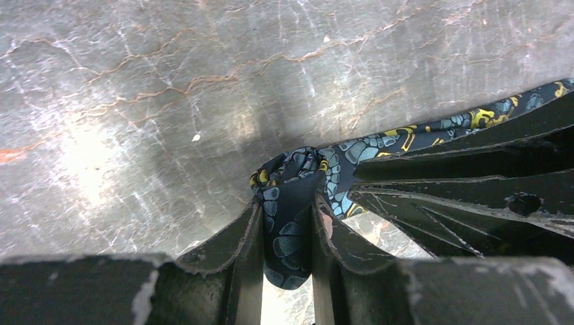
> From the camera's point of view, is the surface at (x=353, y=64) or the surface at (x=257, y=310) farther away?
The surface at (x=353, y=64)
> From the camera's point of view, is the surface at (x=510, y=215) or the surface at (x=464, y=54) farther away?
The surface at (x=464, y=54)
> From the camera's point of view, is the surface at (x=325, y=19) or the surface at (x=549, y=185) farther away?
The surface at (x=325, y=19)
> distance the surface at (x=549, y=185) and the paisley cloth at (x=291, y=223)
9.2cm
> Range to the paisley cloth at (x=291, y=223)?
12.1cm
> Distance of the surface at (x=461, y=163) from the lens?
13.4cm
